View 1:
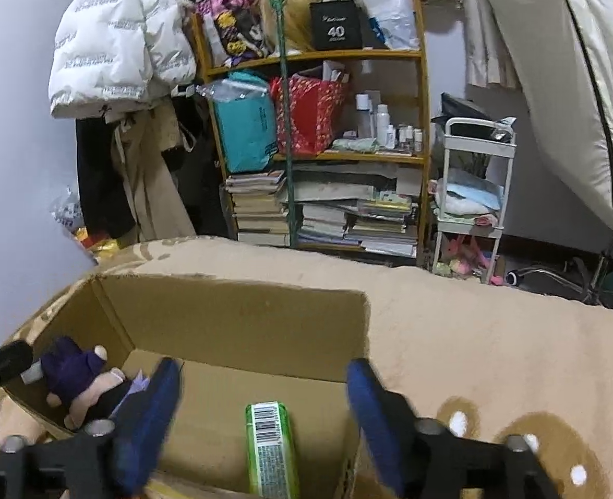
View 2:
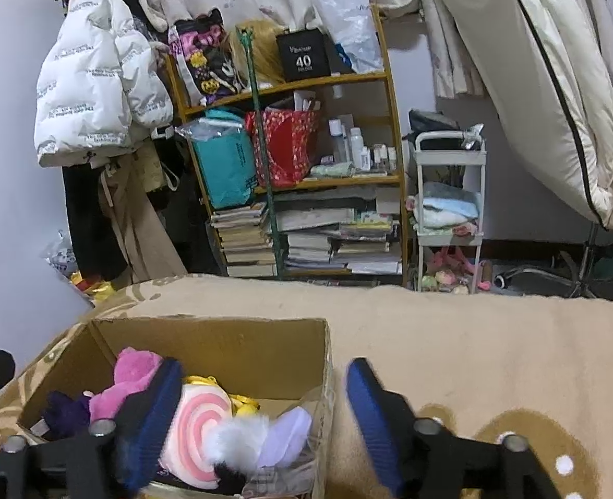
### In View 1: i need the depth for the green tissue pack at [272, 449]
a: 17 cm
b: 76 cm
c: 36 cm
a

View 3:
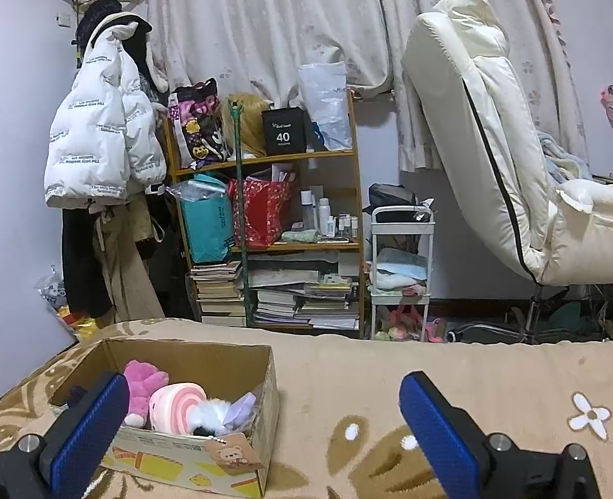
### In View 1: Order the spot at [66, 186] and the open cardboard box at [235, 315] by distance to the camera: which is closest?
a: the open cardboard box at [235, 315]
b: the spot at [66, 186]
a

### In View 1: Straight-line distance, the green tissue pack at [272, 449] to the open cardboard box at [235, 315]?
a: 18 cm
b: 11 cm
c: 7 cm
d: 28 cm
b

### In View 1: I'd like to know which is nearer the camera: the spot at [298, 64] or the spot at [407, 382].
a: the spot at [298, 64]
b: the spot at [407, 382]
b

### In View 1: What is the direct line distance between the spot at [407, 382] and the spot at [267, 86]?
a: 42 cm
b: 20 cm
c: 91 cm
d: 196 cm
c

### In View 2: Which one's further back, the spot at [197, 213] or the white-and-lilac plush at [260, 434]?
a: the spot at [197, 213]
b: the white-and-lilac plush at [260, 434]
a

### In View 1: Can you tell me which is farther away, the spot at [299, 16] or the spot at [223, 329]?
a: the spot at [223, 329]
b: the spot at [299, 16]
b

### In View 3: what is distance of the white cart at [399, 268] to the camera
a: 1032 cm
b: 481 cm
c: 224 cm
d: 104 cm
d

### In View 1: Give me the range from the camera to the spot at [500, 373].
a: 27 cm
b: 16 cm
a

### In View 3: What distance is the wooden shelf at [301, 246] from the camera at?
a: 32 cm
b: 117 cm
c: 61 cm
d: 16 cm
b

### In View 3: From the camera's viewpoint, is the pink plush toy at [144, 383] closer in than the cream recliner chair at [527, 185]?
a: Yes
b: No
a

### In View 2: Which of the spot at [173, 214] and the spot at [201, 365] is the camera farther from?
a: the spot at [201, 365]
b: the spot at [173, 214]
b

